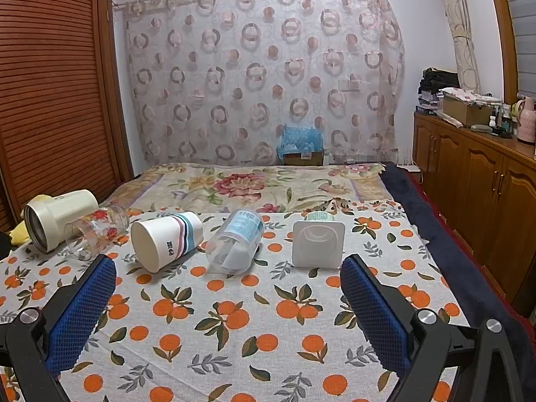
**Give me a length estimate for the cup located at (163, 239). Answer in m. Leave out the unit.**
0.098

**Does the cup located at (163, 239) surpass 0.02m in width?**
Yes

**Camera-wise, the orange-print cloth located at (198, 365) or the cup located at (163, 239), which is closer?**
orange-print cloth

